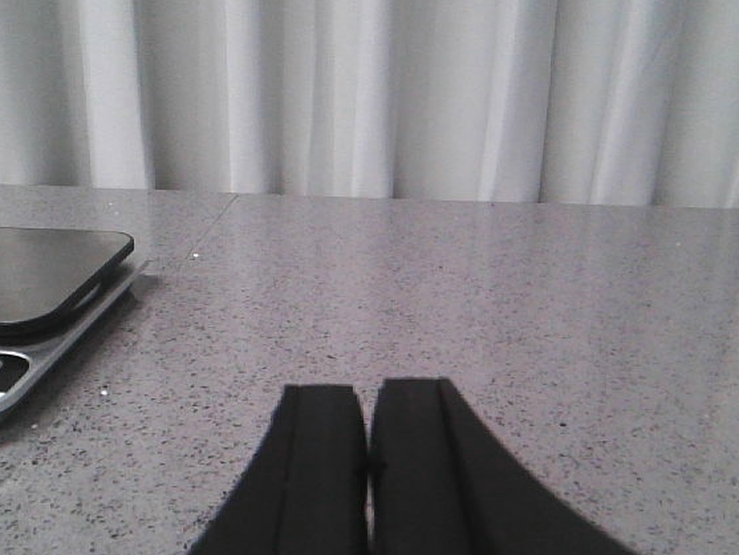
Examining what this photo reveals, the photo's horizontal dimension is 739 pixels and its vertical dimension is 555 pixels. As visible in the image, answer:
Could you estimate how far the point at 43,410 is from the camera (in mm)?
311

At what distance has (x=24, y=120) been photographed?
693 mm

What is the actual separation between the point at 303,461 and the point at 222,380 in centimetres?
26.8

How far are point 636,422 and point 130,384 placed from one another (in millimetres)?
252

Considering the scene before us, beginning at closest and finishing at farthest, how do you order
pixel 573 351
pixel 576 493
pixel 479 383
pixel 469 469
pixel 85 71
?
pixel 469 469, pixel 576 493, pixel 479 383, pixel 573 351, pixel 85 71

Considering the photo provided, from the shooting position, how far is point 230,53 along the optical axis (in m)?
0.657

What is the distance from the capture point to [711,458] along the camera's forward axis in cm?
30.2

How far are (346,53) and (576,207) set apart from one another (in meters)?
0.292

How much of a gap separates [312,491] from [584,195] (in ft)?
2.287

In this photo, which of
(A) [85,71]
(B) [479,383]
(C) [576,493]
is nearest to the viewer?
(C) [576,493]

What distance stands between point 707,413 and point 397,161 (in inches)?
17.73

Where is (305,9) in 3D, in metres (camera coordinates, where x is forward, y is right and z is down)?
(0.673, -0.066, -0.279)

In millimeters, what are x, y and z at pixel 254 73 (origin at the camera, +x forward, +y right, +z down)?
(669, -120, -211)

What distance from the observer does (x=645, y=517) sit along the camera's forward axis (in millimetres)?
265

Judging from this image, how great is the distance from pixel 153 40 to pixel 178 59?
0.101 ft

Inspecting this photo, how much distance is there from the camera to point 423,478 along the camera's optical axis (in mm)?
85

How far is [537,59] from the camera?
662mm

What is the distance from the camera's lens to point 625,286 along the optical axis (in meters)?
0.494

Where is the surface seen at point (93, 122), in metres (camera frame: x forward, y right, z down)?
(0.700, -0.299, -0.168)

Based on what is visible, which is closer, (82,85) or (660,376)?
(660,376)

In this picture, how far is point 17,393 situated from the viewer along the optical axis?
28.8 centimetres

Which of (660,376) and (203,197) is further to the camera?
(203,197)

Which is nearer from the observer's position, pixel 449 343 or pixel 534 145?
pixel 449 343
